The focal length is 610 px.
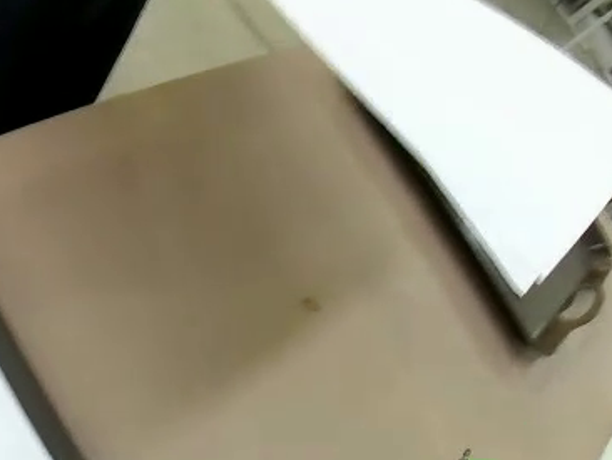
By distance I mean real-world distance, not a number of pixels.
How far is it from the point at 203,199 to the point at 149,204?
49 mm

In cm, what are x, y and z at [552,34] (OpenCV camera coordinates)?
(151.8, -121.8, 338.6)

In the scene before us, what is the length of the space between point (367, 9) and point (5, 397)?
13.42 inches

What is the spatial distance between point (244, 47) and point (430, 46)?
5.462 ft

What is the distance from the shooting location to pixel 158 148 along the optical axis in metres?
0.503

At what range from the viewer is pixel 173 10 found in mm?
1853

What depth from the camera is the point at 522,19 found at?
321.6 centimetres

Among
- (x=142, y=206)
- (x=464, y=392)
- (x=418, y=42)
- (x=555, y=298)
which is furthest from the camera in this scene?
(x=555, y=298)

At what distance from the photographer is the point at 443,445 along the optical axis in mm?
526

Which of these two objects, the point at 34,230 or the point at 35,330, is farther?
the point at 34,230

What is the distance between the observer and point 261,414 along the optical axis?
44.7 centimetres

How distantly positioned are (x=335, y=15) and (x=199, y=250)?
0.224 meters

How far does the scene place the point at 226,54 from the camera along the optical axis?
188.2 centimetres

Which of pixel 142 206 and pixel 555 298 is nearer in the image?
pixel 142 206

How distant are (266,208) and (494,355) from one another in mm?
289

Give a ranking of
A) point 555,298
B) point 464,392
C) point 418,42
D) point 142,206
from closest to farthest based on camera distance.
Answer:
point 418,42, point 142,206, point 464,392, point 555,298

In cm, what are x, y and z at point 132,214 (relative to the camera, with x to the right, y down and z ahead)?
(-13.6, -1.3, 46.4)

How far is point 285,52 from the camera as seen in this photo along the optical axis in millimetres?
641

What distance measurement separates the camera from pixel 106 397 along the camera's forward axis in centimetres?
39.2

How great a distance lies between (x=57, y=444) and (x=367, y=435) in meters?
0.258

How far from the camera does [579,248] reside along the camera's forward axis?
0.780 m

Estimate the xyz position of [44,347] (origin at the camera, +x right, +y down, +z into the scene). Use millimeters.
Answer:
(-180, 79, 383)

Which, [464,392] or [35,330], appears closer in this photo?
[35,330]
